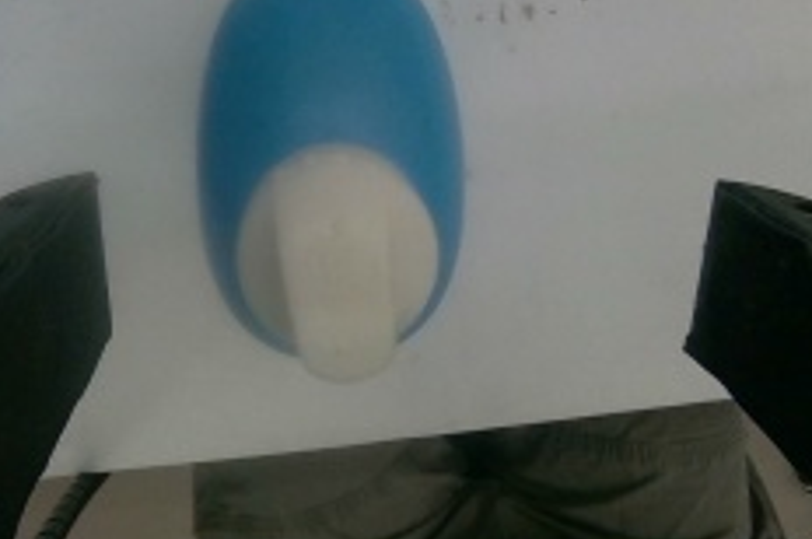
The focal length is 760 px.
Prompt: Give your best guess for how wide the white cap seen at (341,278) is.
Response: 3 centimetres

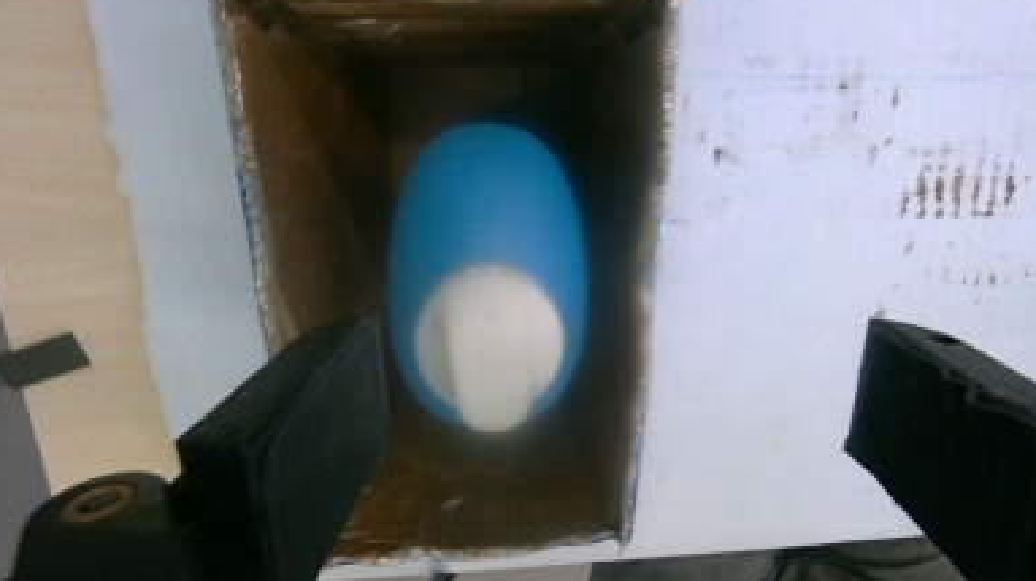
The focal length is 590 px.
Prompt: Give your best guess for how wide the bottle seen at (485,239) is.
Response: 5 centimetres

